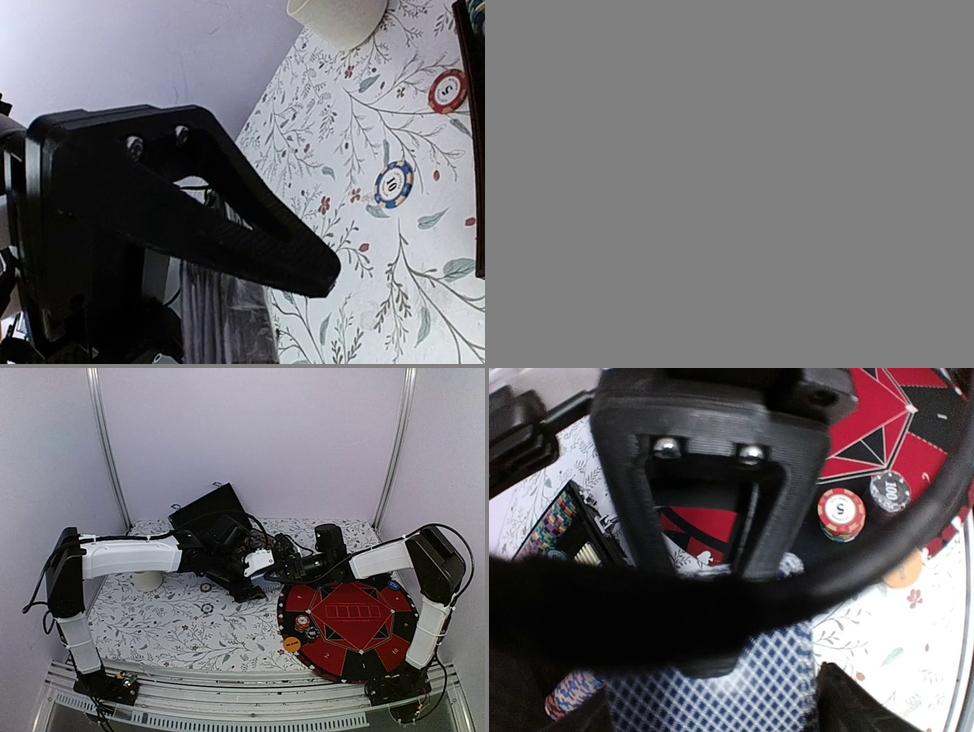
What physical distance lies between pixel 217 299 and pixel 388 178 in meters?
0.23

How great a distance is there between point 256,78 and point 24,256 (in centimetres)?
64.8

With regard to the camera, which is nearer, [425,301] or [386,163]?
[425,301]

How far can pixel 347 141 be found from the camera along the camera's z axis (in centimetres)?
36.0

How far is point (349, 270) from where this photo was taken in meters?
0.29

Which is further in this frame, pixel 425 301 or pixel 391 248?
pixel 391 248

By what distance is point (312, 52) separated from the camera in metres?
0.52

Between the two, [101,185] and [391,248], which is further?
[391,248]

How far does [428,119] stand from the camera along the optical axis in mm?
264

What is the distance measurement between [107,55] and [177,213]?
2.181ft

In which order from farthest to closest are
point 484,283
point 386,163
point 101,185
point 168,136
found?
point 386,163
point 484,283
point 168,136
point 101,185

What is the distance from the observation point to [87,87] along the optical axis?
68.1 centimetres

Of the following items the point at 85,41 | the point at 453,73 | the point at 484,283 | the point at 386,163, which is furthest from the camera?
the point at 85,41

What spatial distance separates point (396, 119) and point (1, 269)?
0.31m

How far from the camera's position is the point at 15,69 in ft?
2.07

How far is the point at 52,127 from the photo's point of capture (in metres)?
0.09

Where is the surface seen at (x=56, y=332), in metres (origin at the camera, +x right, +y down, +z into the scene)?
(-0.078, 0.063, 0.132)

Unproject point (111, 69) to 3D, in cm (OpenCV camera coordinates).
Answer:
(-25.6, -22.1, 66.7)

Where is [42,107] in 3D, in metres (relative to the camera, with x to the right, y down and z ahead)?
(-0.424, -0.161, 0.692)

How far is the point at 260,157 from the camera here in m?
0.56

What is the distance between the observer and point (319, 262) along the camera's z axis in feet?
0.31

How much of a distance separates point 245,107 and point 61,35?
1.302 ft

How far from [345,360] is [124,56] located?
2.071 ft
